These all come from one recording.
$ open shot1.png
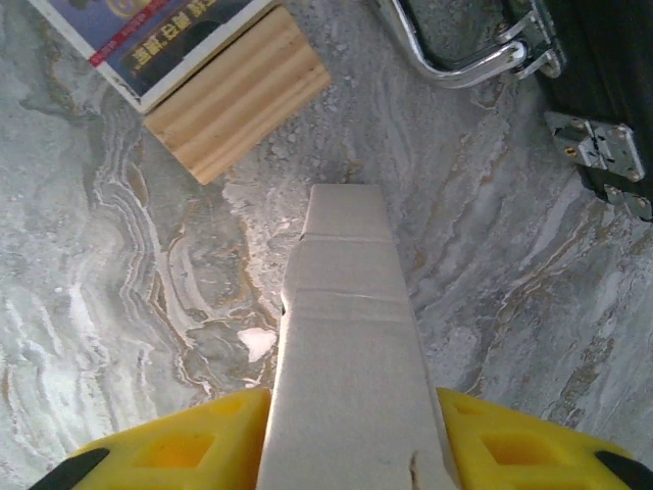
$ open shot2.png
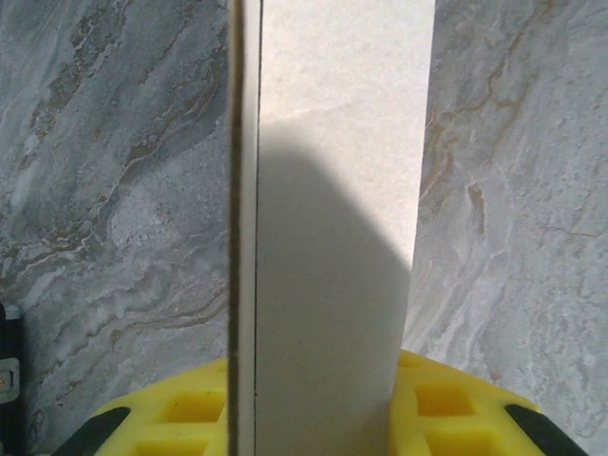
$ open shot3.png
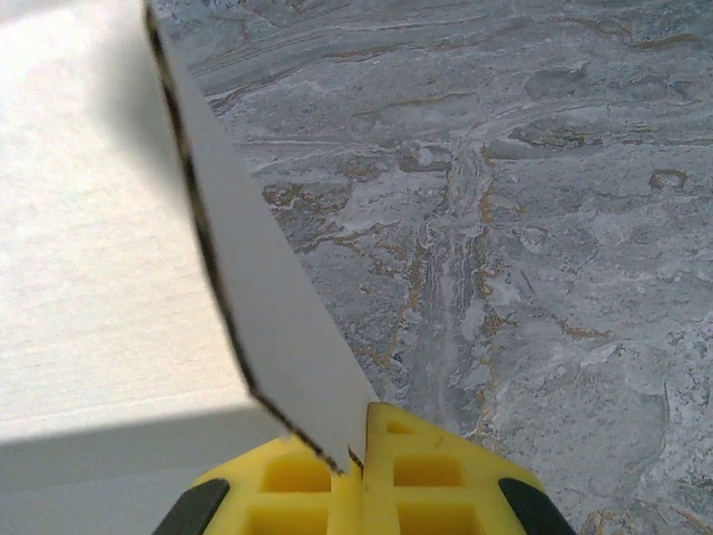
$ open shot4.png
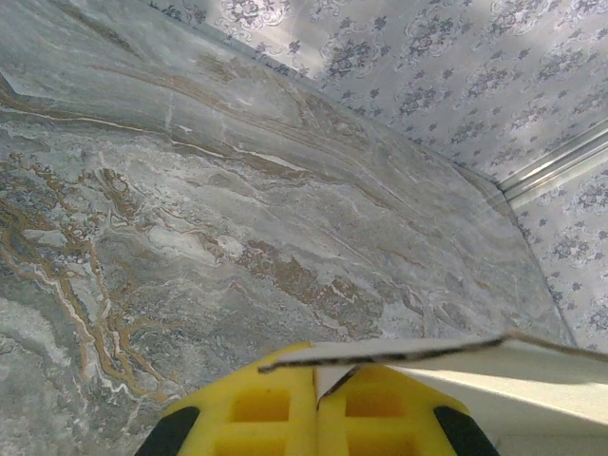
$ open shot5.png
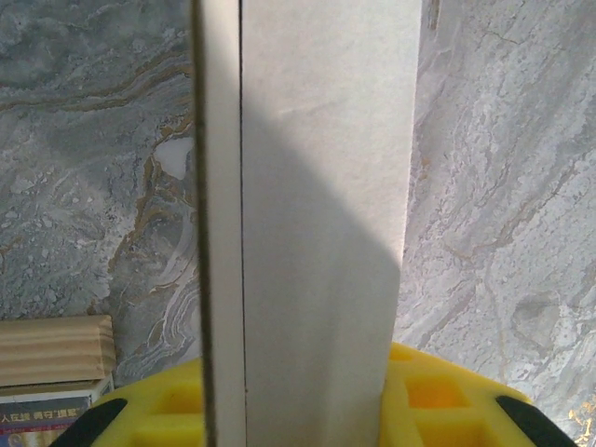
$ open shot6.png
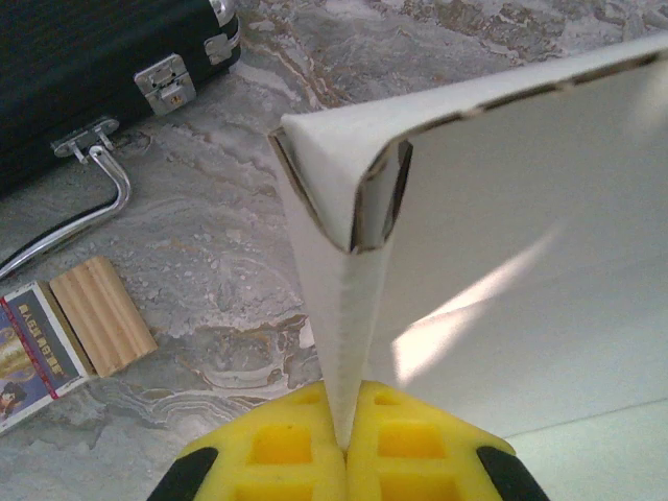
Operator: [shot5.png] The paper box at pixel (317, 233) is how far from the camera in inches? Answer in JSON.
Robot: {"estimate_in": 2.3}
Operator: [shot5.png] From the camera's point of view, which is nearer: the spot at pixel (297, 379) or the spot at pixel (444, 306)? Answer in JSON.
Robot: {"estimate": "spot at pixel (297, 379)"}
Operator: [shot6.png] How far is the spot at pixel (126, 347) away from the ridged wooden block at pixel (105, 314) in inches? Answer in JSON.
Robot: {"estimate_in": 0.8}
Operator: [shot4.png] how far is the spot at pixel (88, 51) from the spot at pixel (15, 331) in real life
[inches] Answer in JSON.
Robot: {"estimate_in": 6.9}
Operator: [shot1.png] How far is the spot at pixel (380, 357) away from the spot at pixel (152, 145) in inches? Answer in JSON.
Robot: {"estimate_in": 4.8}
